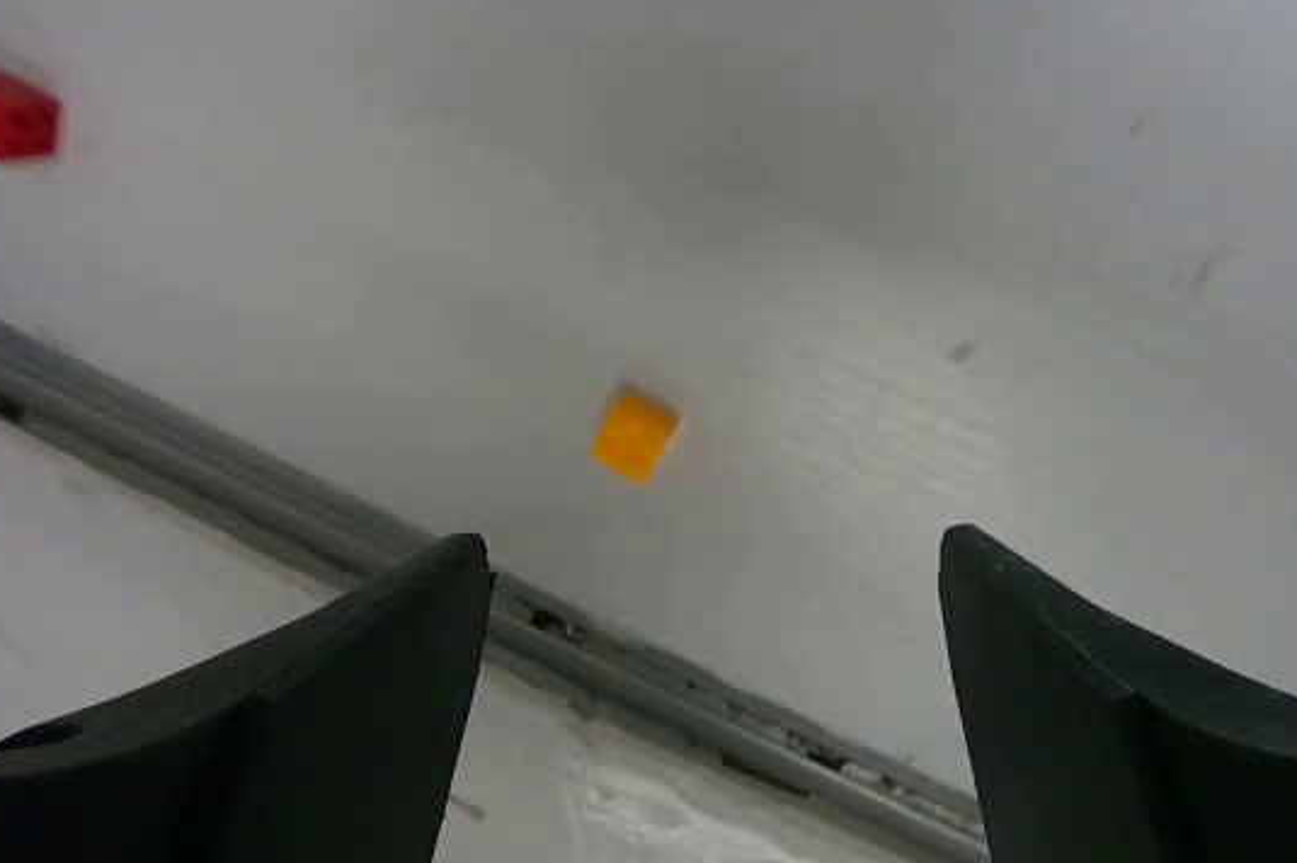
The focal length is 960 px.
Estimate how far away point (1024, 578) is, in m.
0.116
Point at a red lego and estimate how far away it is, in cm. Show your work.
Pixel: (10, 115)
Opposite edges: (13, 76), (13, 161)
Size in pixels = 161 - 76 = 85 px
Real size ≈ 2.1 cm
Depth = focal length × real size / size in pixels = 960 × 2.1 / 85 = 23.7 cm
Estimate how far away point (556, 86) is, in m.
0.212
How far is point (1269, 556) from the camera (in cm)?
22.7
